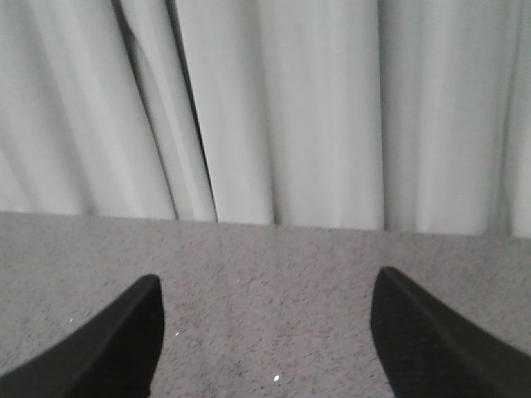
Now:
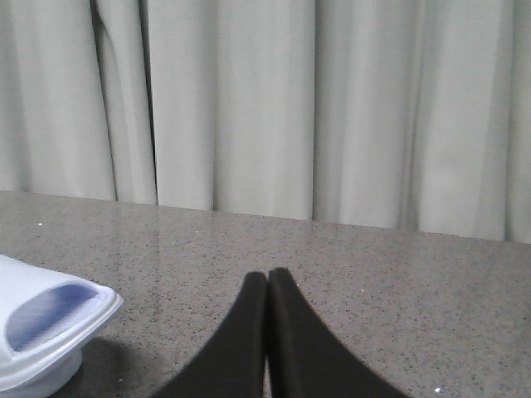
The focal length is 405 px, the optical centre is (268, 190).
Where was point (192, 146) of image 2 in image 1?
[245, 160]
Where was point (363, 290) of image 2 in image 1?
hidden
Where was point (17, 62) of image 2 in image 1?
[54, 86]
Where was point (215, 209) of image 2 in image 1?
[276, 222]
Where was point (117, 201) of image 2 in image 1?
[177, 221]
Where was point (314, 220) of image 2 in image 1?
[386, 229]
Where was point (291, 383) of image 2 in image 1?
on the gripper
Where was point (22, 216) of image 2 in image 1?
[90, 248]
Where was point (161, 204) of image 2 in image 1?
[221, 220]
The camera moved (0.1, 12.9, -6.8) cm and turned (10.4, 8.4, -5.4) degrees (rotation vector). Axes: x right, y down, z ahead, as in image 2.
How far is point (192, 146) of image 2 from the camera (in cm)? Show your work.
In image 1: (245, 160)
Lens distortion: small
With the camera's turn undone = (245, 160) rotated by (-10.4, -8.4, 5.4) degrees = (184, 229)
Shift in y = 229 − 146 = 83 px
Pixels from centre = 229 − 190 = 39 px
Depth = (focal length × move down − pixels from centre × move ahead) / shift = (405 × 12.9 − 39 × (-6.8)) / 83 = (5224.5 − (-265.2)) / 83 = 5489.7 / 83 = 66.1 cm
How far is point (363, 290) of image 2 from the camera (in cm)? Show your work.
In image 1: hidden, so can't triangulate
Depth by eye ≈ 46.5 cm
